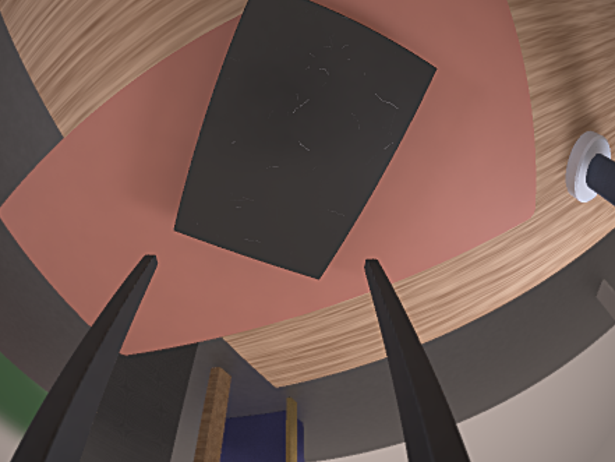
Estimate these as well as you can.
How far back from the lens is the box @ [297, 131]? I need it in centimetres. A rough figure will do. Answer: 20 centimetres.
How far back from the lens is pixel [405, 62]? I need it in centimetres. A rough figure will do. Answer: 18 centimetres.
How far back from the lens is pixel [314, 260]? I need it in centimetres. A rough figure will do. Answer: 26 centimetres.
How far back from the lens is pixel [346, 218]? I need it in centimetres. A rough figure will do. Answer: 24 centimetres.
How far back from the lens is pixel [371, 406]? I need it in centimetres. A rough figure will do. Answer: 238 centimetres.
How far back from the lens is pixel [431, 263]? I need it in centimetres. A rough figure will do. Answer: 31 centimetres.
